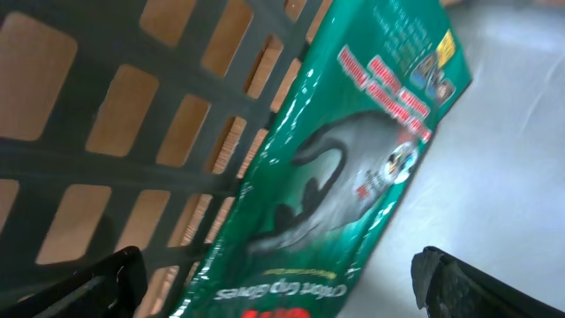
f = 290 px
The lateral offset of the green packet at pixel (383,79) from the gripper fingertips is 55 millimeters right.
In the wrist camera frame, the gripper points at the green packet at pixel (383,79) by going up.
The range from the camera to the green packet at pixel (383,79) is 153 millimeters.
